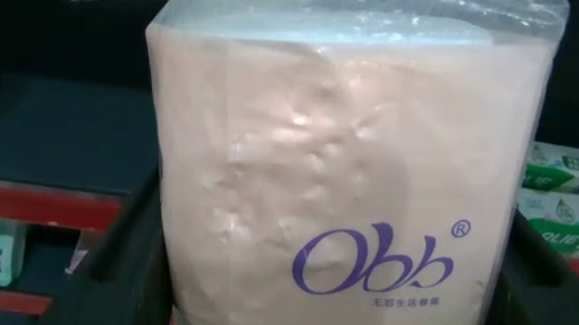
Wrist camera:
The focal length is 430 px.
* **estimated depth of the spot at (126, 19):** 43.9 cm
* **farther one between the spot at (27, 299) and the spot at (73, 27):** the spot at (27, 299)
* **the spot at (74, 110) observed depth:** 45.7 cm
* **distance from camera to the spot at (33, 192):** 40.1 cm
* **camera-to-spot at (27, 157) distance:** 41.8 cm
